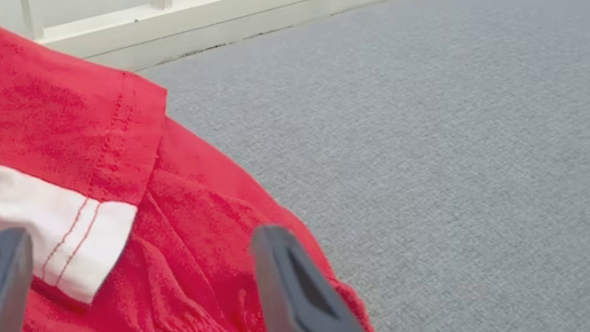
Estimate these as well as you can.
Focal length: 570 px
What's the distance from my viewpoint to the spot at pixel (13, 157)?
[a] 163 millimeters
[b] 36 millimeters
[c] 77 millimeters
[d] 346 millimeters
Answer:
a
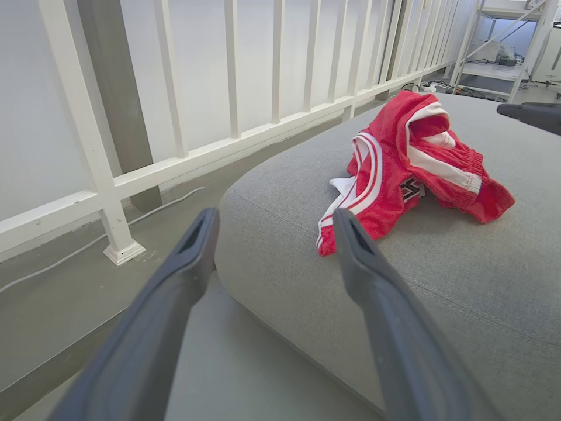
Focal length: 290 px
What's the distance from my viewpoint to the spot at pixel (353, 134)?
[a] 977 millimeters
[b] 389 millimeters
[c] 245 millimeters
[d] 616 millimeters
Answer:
d
